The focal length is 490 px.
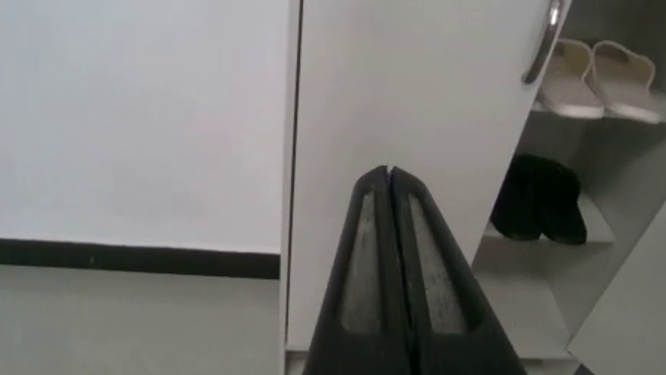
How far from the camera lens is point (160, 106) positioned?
747mm

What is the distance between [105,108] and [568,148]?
737mm

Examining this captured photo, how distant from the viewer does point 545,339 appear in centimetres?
77.0

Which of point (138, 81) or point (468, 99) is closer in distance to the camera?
point (468, 99)

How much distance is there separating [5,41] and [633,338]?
954mm

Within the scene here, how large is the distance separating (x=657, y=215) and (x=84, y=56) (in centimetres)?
78.5

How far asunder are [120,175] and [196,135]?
15.7 centimetres

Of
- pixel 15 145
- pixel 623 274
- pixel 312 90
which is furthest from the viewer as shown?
pixel 15 145

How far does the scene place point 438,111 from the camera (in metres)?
0.463

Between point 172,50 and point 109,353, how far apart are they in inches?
19.99

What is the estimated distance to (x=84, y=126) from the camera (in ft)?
2.509

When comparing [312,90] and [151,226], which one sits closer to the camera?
[312,90]

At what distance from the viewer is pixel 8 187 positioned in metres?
0.830

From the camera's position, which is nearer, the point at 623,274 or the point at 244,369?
the point at 623,274

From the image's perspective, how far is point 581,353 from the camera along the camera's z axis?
0.722m

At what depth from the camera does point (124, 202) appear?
2.791 feet

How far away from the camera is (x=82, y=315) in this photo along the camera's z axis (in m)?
0.863

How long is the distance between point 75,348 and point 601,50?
35.76 inches

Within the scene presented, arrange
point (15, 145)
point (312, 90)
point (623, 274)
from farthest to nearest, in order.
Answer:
point (15, 145)
point (623, 274)
point (312, 90)

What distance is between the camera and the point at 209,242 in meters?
0.907

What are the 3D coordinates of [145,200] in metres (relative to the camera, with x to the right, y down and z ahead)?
(-0.321, 0.024, 0.849)

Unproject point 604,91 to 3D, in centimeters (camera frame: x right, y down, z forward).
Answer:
(30.9, -10.9, 54.7)

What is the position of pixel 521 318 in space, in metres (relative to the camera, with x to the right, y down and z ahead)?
(0.316, 0.219, 0.795)
